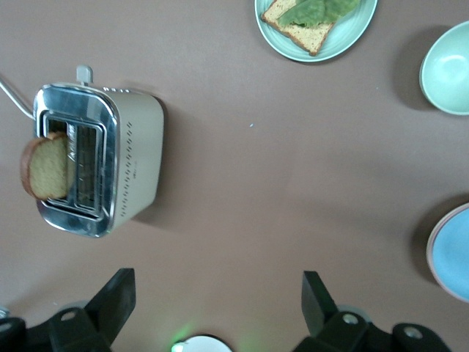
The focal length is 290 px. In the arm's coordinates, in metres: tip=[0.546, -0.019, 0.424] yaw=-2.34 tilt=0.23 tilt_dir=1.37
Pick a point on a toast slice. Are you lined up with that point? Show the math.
Toast slice: pixel (44, 167)
Going straight down, the gripper lands at: (272, 166)
Offset right in the image ≈ -0.334 m
Offset up in the image ≈ 0.027 m
Image right, in the arm's axes = (cos(yaw), sin(yaw)) = (cos(-2.34), sin(-2.34)) = (-0.696, -0.718)
Image up, in the arm's axes = (-sin(yaw), cos(yaw)) = (0.718, -0.696)
Move = offset right · image right + offset up · image up = -0.334 · (-0.696, -0.718) + 0.027 · (0.718, -0.696) = (0.252, 0.221) m
New position = tip + move = (0.546, -0.019) + (0.252, 0.221) = (0.798, 0.202) m
Distance to move = √(0.252² + 0.221²) = 0.335 m
Lined up (within 0.02 m)? 0.335 ≥ 0.02, so no
